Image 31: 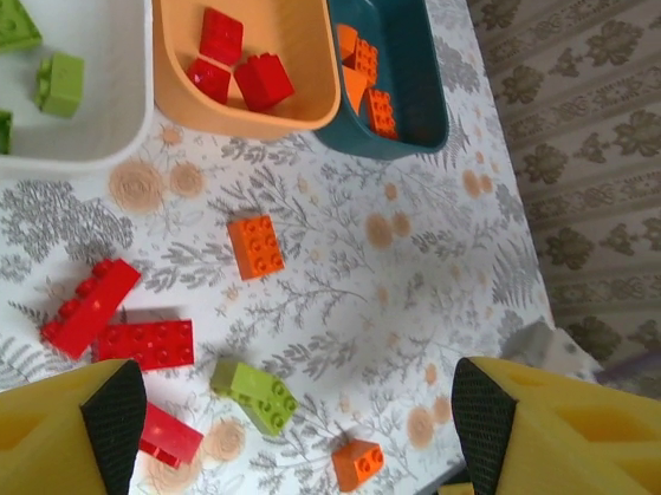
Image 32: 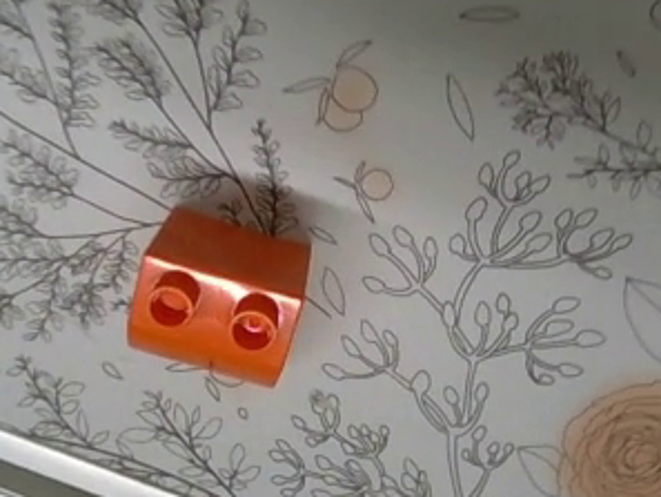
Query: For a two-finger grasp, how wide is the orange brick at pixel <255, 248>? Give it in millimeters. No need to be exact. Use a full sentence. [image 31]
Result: The orange brick at pixel <255, 248> is roughly 36 mm across.
